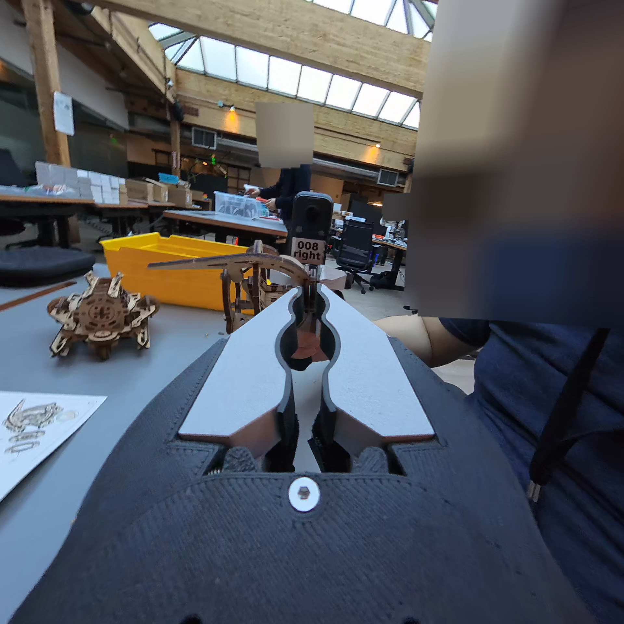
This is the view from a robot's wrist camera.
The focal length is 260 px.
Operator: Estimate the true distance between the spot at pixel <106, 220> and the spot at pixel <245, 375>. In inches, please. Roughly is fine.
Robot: 201 in
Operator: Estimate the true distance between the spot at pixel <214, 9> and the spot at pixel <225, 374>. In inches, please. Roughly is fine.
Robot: 196 in
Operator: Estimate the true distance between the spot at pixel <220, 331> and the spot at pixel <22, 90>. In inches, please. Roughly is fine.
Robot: 277 in
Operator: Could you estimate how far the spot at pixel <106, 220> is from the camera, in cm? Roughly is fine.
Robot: 392 cm
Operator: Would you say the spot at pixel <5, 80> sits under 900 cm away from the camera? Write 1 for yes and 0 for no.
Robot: 1
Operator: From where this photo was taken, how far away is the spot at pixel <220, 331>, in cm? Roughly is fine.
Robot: 44 cm
